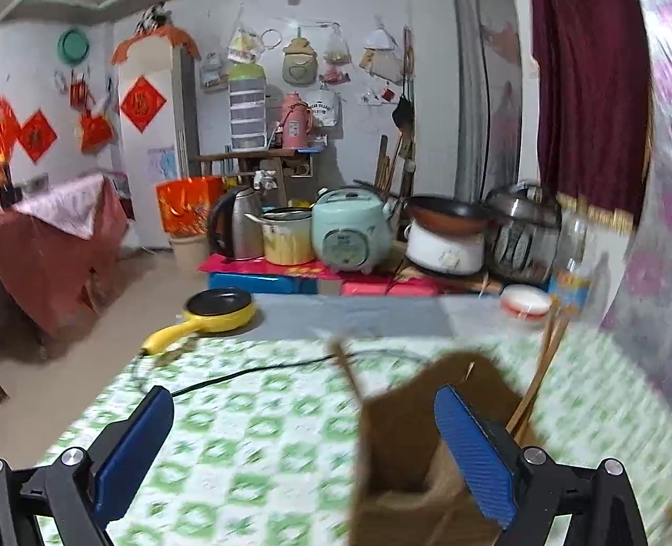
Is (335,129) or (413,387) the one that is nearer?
(413,387)

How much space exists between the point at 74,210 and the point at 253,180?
1.084 metres

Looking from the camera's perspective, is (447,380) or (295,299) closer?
(447,380)

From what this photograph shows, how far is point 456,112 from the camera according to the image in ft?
6.235

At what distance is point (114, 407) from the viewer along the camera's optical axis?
0.359 meters

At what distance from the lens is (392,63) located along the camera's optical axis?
1921mm

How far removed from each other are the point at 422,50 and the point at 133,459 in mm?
2360

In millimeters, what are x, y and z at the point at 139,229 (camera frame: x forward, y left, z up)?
(2278, 1575, 378)

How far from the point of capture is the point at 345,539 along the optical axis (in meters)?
0.226

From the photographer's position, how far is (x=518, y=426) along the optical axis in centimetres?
20.4

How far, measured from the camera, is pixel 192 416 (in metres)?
0.370

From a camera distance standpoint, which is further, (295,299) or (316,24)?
(316,24)

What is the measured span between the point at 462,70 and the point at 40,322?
110.50 inches

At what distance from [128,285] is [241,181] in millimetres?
1022

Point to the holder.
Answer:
(399, 466)

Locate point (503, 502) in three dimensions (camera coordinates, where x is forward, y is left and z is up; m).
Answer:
(0.058, -0.044, -0.055)

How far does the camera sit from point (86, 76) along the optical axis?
1763mm

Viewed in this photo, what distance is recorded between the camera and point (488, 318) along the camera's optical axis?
0.663 metres
